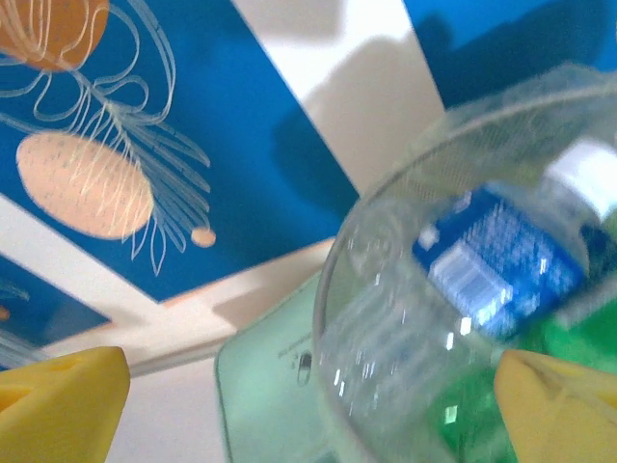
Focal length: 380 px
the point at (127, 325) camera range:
71.7 cm
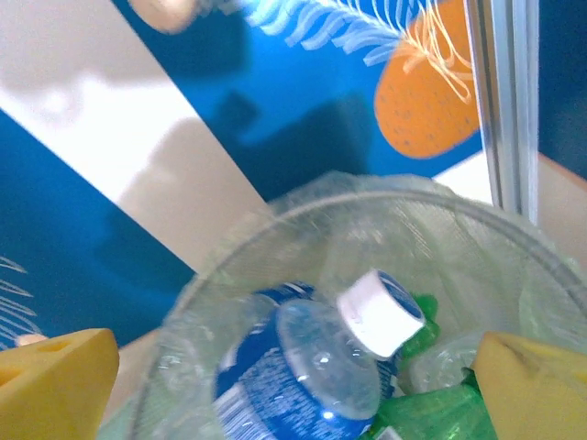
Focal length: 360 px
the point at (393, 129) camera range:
37.9 cm
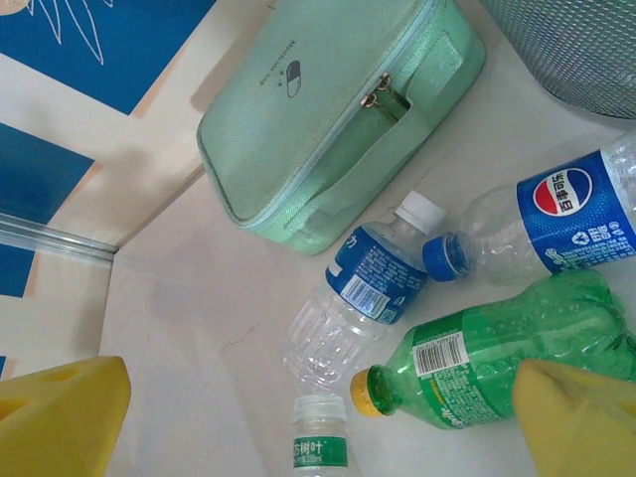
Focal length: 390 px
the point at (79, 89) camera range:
51.5 cm
